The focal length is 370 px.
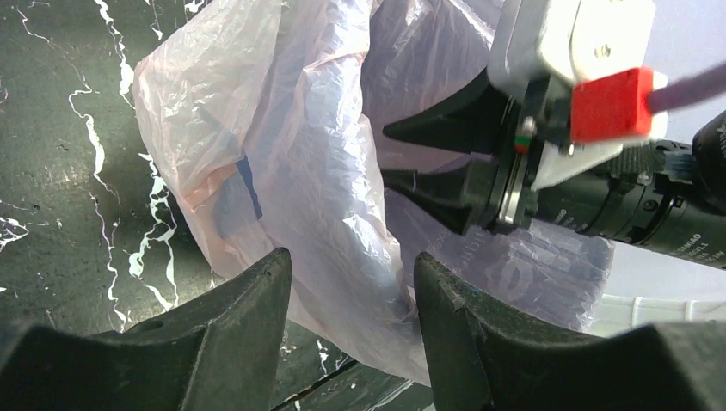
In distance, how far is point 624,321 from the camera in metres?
0.451

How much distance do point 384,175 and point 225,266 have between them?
0.115 metres

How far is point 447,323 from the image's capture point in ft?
0.304

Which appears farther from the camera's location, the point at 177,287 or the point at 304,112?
the point at 177,287

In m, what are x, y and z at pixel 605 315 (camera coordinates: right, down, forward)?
(0.310, 0.142, 0.476)

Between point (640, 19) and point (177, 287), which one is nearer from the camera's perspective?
point (640, 19)

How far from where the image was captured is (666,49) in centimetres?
62.6

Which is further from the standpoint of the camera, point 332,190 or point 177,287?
point 177,287

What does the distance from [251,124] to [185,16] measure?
28.5 cm

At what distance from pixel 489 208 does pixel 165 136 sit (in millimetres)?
142

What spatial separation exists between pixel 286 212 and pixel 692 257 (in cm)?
19.7

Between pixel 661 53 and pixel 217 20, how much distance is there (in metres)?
0.768

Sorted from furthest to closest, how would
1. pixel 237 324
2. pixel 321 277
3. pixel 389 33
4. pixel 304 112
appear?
pixel 389 33 → pixel 321 277 → pixel 304 112 → pixel 237 324

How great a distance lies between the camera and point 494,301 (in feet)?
0.306

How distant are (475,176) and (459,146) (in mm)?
82

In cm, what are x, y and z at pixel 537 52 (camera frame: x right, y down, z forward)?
(5.3, -4.7, 11.4)

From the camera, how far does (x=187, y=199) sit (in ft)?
0.558

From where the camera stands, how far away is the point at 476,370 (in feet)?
0.233

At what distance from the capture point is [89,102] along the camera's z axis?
0.984 feet

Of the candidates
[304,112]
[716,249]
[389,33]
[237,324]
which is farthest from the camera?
[389,33]

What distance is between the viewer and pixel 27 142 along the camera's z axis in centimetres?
27.4

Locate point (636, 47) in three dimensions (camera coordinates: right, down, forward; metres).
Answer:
(0.090, -0.052, 0.122)

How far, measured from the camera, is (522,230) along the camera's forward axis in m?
0.272
